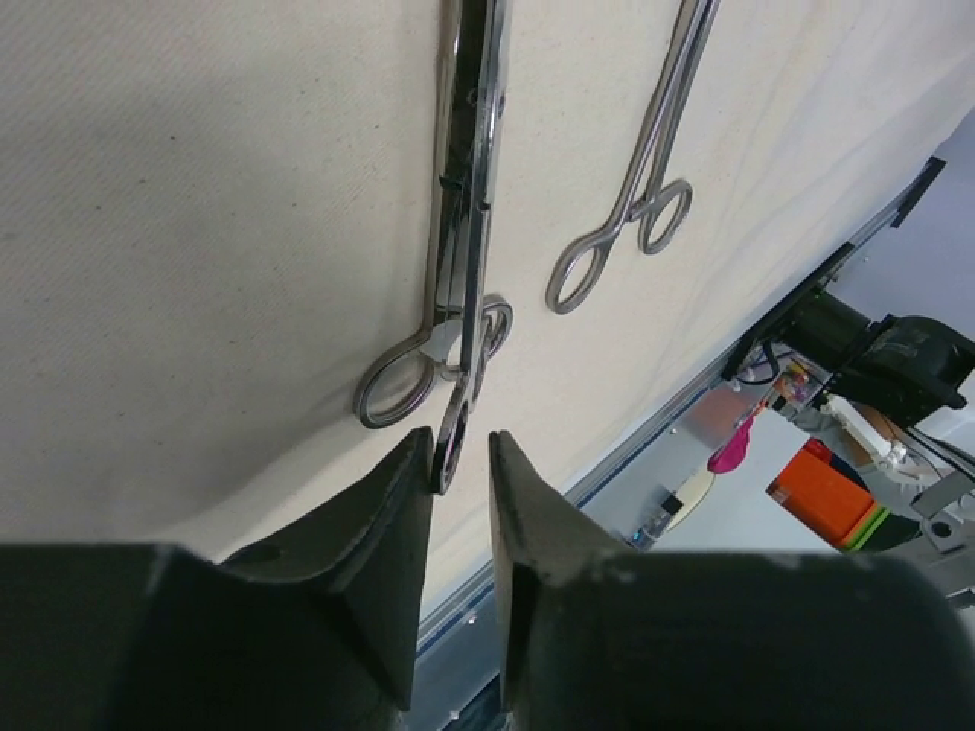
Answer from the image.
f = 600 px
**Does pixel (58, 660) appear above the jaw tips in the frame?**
No.

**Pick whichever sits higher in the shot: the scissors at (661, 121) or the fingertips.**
In the shot, the scissors at (661, 121) appears higher than the fingertips.

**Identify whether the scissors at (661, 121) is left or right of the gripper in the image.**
The answer is right.

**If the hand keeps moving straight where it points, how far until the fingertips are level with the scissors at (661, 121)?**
0.074 m ahead.

